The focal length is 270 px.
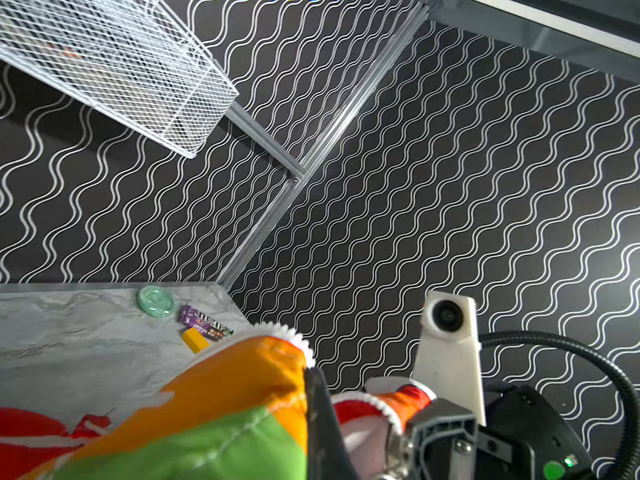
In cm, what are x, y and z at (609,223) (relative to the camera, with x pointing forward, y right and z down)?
(53.1, 54.2, -3.1)

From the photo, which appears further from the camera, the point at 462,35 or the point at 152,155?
the point at 462,35

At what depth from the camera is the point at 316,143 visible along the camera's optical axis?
2.544ft

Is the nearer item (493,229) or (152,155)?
(152,155)

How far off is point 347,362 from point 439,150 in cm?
54.3

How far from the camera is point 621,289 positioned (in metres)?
0.52

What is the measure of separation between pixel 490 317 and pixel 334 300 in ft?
1.14

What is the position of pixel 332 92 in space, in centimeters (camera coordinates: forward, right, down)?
(70.4, 3.2, -37.1)

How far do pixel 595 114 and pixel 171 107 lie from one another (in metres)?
0.78

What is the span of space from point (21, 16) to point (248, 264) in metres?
0.70

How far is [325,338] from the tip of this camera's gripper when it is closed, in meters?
0.66

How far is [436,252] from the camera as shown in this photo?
2.106 ft

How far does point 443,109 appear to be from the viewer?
2.209 feet

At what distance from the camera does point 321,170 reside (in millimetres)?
792

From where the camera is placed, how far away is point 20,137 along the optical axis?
310 millimetres

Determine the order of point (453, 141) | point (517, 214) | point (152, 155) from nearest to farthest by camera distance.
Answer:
point (152, 155)
point (517, 214)
point (453, 141)

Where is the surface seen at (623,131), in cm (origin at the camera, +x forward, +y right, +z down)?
(53.7, 58.4, -19.6)

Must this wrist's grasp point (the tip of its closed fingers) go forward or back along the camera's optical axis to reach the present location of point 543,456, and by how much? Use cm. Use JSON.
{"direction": "forward", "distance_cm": 12.0}

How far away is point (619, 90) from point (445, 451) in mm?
753

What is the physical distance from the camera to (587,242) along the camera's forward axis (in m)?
0.54

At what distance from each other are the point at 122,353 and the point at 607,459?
2.711 feet

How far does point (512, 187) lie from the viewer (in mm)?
597

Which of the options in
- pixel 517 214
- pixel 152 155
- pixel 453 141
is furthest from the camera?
pixel 453 141

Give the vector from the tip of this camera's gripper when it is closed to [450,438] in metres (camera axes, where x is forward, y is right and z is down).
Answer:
(0.072, 0.082, 0.063)

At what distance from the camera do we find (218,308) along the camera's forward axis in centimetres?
69.2

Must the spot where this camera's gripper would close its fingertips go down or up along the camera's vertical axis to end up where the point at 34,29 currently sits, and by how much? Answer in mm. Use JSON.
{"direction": "up", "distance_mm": 207}

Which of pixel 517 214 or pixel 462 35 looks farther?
pixel 462 35
